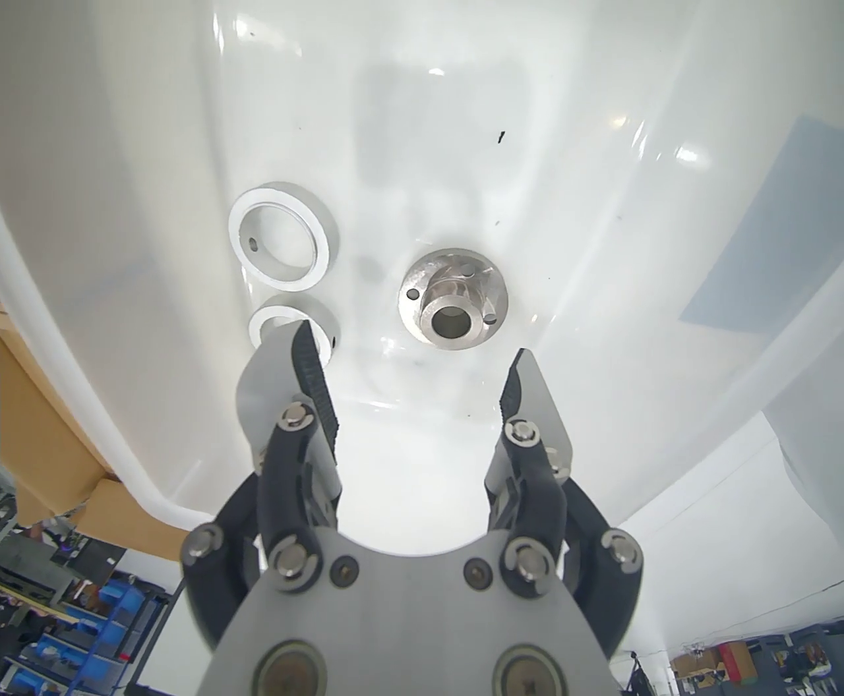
For my lab report, what is the width of the flanged metal hub?
5.4 centimetres
Estimate the camera's range to the flanged metal hub.
14.2 centimetres
